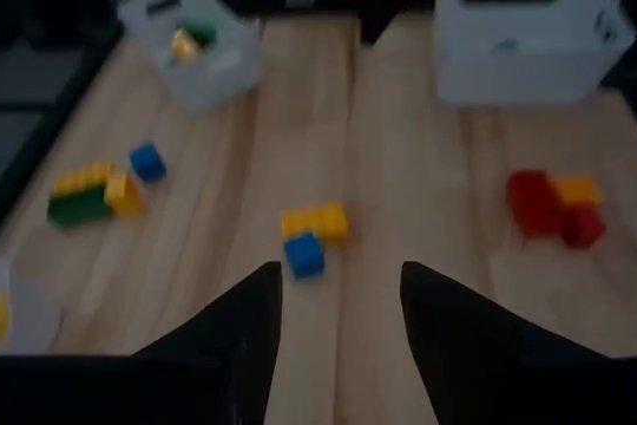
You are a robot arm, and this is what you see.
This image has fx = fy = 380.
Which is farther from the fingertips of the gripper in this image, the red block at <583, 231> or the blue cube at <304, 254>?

red block

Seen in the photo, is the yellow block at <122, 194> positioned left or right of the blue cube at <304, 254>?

left

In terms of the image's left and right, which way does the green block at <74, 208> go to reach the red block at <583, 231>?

right

